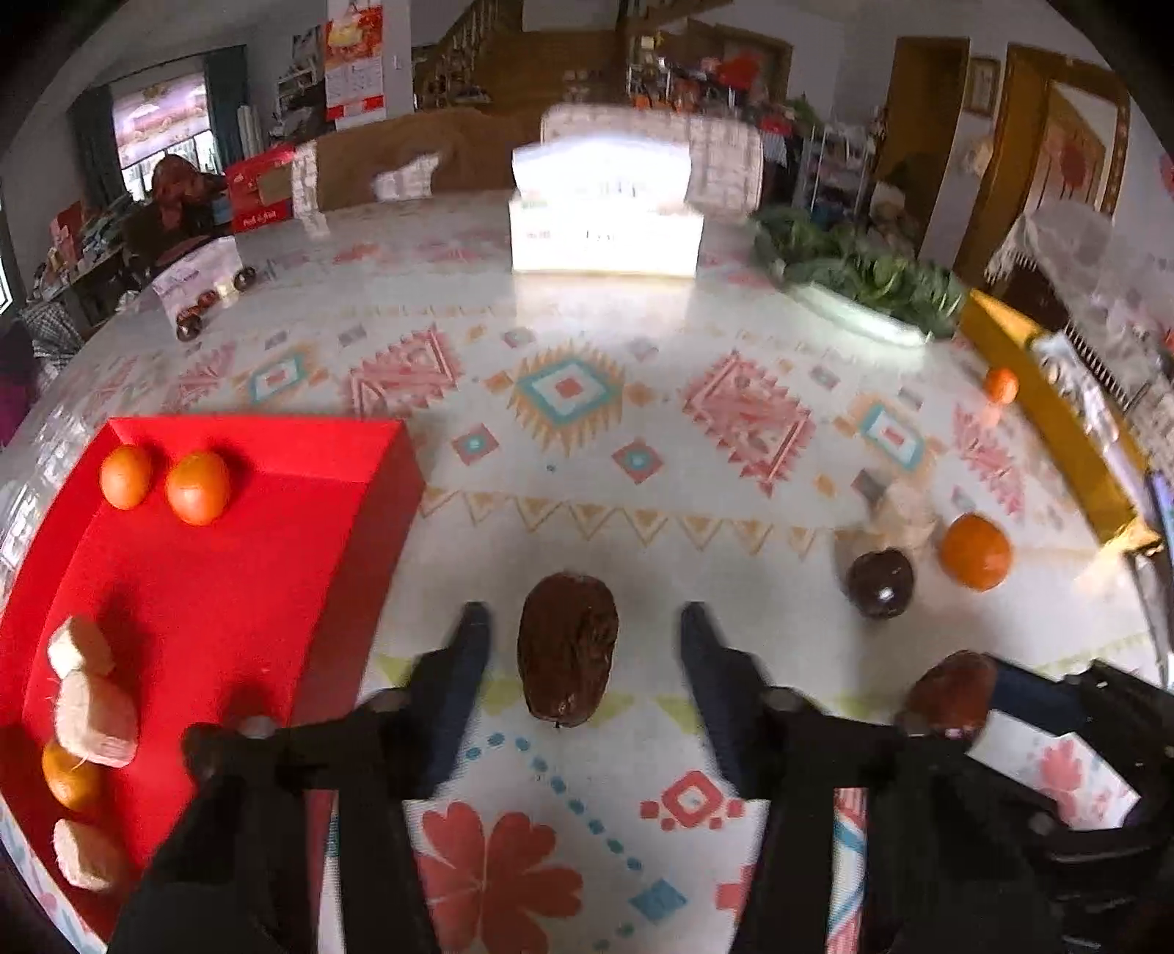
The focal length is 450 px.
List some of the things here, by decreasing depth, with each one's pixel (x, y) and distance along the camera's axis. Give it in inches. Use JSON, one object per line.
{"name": "plaid chair", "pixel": [726, 155], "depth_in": 24.4}
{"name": "white tissue box", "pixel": [611, 236], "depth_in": 11.2}
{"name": "green leafy vegetable", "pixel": [927, 297], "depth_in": 10.1}
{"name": "dark brown round fruit", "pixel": [880, 585], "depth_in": 5.2}
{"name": "dark brown round fruit", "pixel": [568, 634], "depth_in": 4.6}

